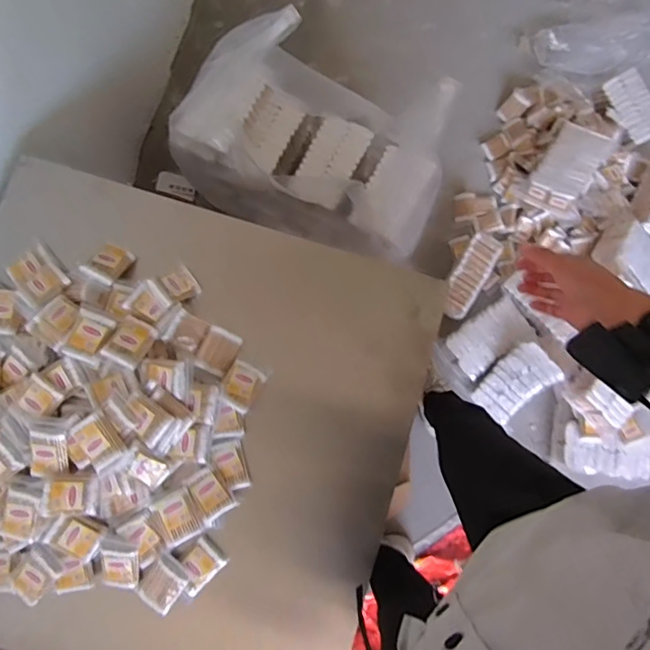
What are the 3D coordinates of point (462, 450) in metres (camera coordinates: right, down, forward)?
(0.300, 0.275, 1.078)

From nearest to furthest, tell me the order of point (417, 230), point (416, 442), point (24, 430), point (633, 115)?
point (24, 430) → point (417, 230) → point (416, 442) → point (633, 115)

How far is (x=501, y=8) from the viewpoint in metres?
1.499

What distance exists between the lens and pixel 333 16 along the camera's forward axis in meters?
1.509

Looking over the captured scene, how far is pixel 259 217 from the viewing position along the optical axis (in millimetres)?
1247

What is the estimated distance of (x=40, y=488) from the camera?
748mm

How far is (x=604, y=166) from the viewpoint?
1332mm

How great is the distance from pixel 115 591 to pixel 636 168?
5.230 ft

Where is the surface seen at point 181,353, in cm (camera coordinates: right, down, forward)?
(-24.1, 4.8, 83.2)

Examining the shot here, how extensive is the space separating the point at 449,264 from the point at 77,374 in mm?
992

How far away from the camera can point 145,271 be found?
33.40 inches

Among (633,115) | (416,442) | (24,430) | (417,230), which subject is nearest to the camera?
(24,430)

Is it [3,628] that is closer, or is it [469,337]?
[3,628]

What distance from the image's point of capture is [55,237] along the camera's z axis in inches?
33.40

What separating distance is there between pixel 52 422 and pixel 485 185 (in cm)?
121.7

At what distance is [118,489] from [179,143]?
0.716 meters

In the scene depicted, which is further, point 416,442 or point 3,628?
point 416,442

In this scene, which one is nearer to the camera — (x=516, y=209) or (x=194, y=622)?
(x=194, y=622)

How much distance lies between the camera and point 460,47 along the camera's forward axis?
1.547 meters

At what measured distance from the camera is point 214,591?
0.821 metres

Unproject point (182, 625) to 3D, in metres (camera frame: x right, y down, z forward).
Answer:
(-0.226, 0.478, 0.784)

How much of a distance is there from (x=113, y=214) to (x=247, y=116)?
14.32 inches

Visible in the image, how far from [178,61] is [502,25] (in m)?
0.986
